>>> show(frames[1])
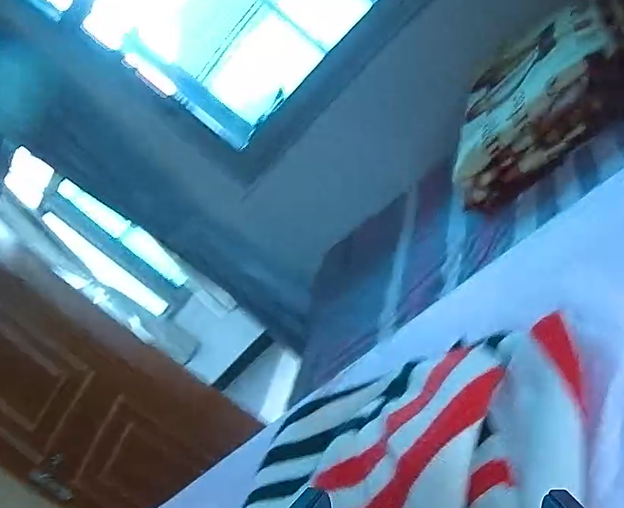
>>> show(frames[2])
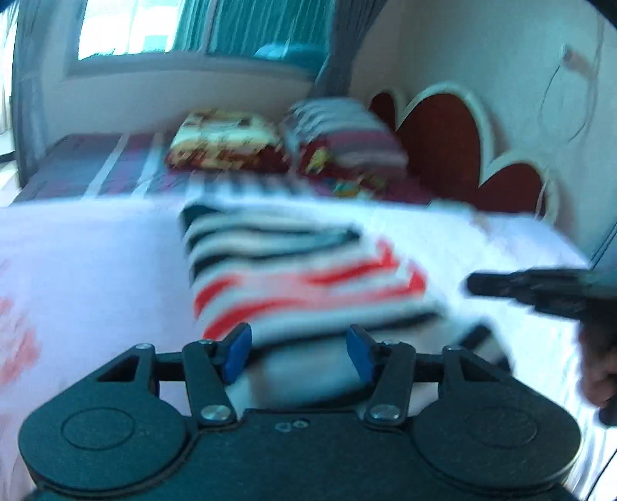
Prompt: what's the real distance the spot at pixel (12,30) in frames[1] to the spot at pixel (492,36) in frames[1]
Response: Estimated: 5.5 ft.

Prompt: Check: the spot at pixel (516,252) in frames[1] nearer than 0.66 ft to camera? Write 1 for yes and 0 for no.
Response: 0

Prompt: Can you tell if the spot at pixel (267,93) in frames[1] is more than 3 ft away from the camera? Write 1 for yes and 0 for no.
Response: 1

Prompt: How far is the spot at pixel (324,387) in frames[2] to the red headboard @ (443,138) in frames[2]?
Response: They're about 4.8 ft apart.

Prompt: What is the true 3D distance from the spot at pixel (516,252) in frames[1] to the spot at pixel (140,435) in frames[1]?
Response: They're about 7.8 ft apart.

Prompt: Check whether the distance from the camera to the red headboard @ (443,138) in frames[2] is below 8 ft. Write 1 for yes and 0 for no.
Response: 1

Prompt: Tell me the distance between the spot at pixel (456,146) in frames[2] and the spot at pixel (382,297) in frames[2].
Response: It's about 4.3 ft.

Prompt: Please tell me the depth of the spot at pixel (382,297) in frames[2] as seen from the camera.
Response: It's roughly 0.7 ft from the lens.

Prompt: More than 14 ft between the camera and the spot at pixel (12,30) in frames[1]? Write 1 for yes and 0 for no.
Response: 0

